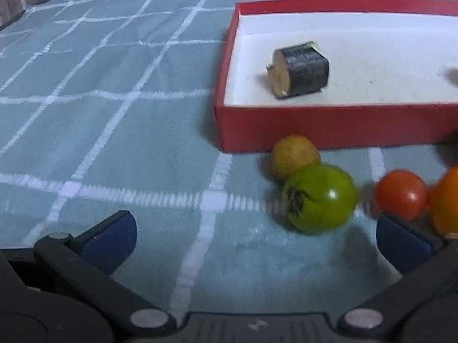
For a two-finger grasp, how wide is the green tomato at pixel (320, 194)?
Approximately 3.2 cm.
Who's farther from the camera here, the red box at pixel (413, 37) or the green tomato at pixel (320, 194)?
The red box.
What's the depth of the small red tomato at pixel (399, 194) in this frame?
The camera is 15.7 cm from the small red tomato at pixel (399, 194).
